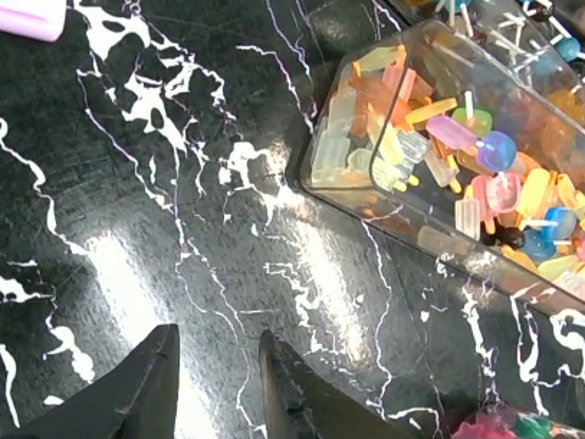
Tell me the distance between the camera and point <492, 183>. Give it in cm.

34.7 cm

Depth estimate for point <289, 174>, please. Give it in cm.

29.0 cm

Tell me how far into the scene point <85, 53> sits, measured from the camera. Give it in cm.

23.8 cm

Which is farther out, point <414, 58> or point <95, 284>?

Point <414, 58>

